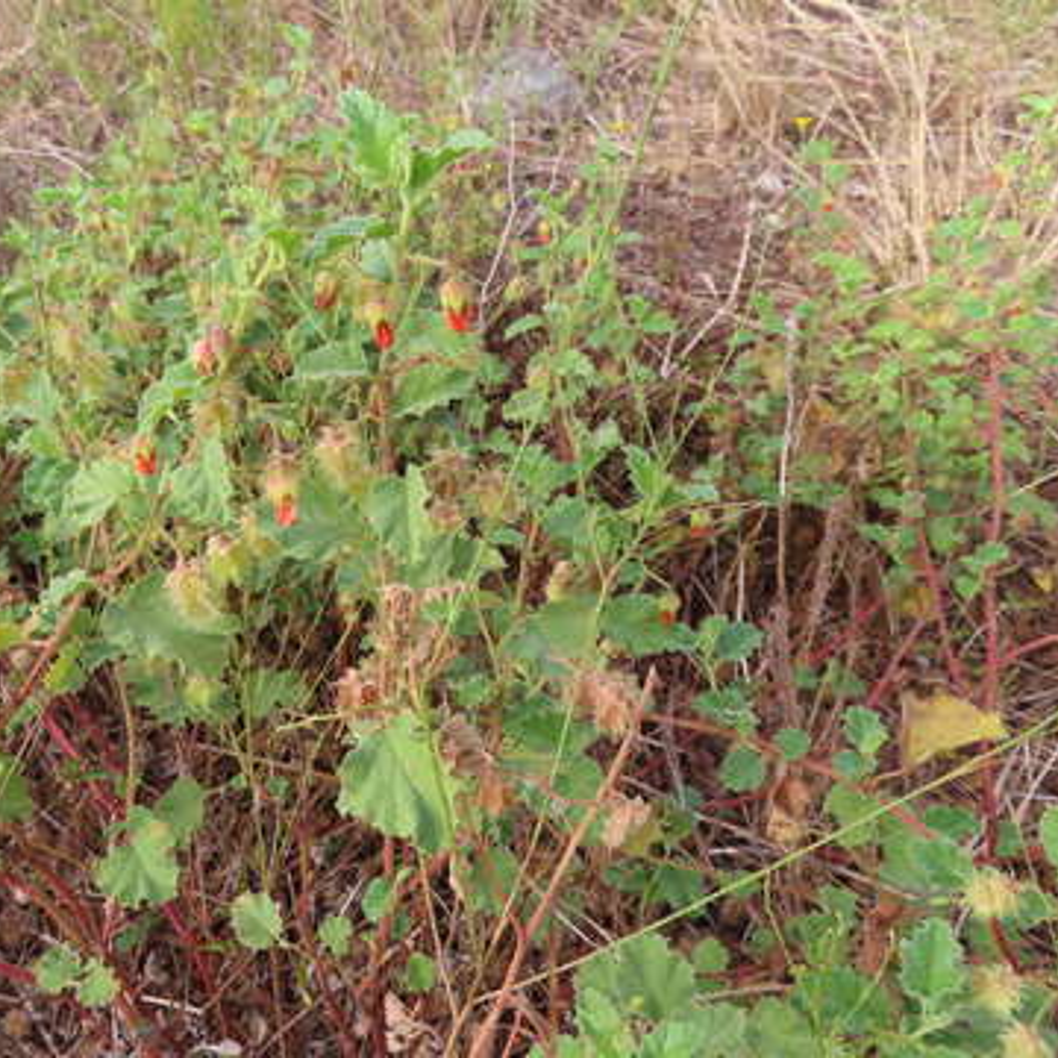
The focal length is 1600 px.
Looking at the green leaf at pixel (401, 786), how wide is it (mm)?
39
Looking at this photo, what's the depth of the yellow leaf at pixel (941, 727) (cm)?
77.6
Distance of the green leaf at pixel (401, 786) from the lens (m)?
0.611
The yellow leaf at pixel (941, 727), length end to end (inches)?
1.9
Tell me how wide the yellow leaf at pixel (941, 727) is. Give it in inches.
1.1
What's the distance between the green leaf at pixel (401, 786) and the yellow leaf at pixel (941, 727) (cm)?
30.9
